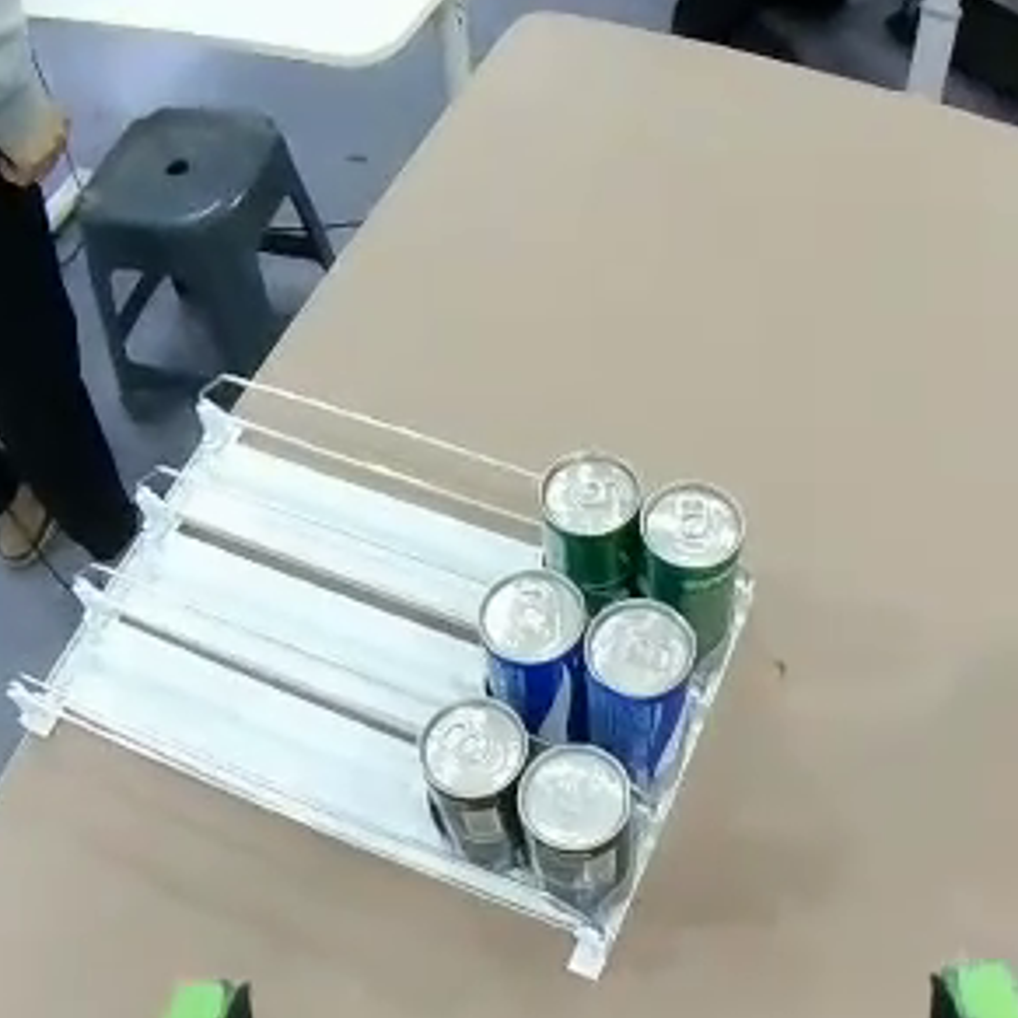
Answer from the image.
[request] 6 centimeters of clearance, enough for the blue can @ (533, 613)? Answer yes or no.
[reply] Yes
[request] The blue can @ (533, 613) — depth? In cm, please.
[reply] 59.5 centimeters
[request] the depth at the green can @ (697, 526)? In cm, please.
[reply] 61.7 centimeters
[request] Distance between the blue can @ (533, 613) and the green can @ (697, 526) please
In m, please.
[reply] 0.093 meters
